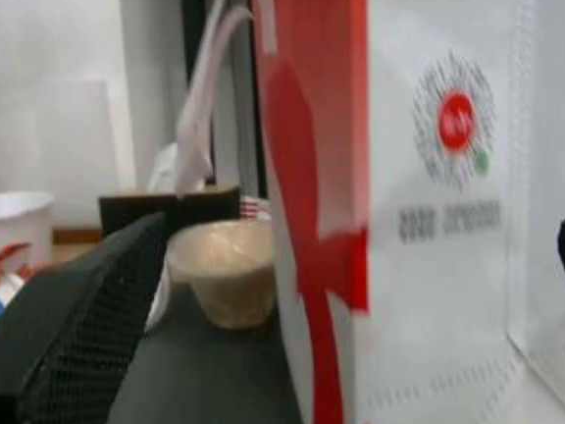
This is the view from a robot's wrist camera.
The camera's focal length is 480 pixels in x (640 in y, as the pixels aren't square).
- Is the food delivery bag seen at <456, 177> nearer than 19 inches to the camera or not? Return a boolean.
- True
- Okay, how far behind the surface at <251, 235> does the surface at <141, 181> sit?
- The difference in camera distance, the surface at <141, 181> minus the surface at <251, 235>, is 12.5 inches.
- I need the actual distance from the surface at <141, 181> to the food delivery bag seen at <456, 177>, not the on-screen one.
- The direct distance between the surface at <141, 181> and the food delivery bag seen at <456, 177> works out to 33.1 inches.
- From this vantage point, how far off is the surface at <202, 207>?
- The camera sees the surface at <202, 207> at a depth of 31.7 inches.
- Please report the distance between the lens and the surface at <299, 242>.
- Measured from the camera, the surface at <299, 242> is 10.2 inches away.
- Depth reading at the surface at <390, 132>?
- In camera coordinates, the surface at <390, 132> has a depth of 7.4 inches.
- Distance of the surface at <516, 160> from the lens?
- Along the camera's viewing axis, the surface at <516, 160> is 8.1 inches out.
